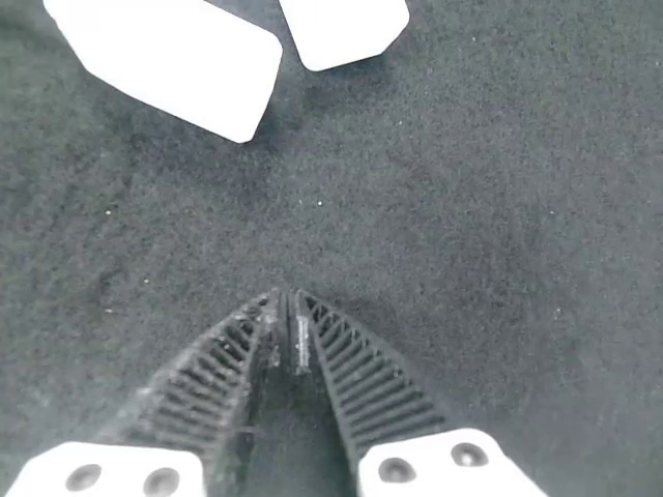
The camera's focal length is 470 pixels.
**Find the distance between the point at column 289, row 225 and the point at column 119, row 466.
[A] 9.8 in
[B] 16.8 in
[C] 3.3 in
[D] 5.7 in**
C

**Depth of the point at column 311, row 140 from the viewer?
[A] 10.8 in
[B] 5.8 in
[C] 3.1 in**
B

**Let me know the depth of the point at column 119, row 466.
[A] 2.8 in
[B] 1.7 in
[C] 1.0 in**
A

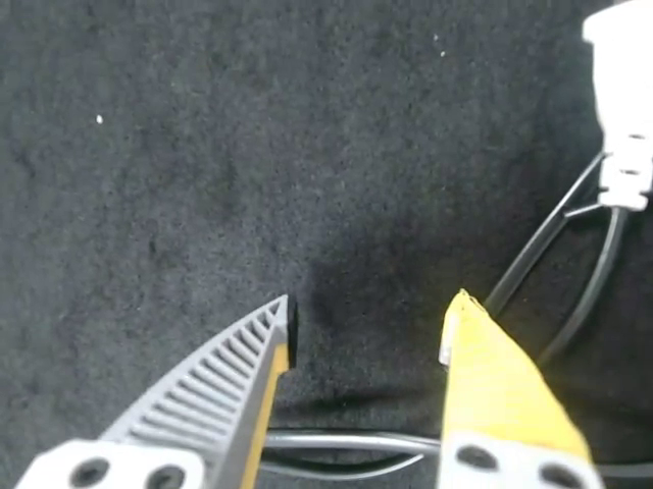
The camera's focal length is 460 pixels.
**Find the distance between the point at column 531, row 348 and the point at column 314, row 313.
[A] 2.3 in
[B] 3.9 in**
A

**Depth of the point at column 464, row 62 from the viewer?
[A] 8.2 in
[B] 4.5 in**
B

**Let me know the depth of the point at column 281, row 21.
[A] 14.0 in
[B] 4.7 in
[C] 8.1 in
[D] 2.8 in**
B

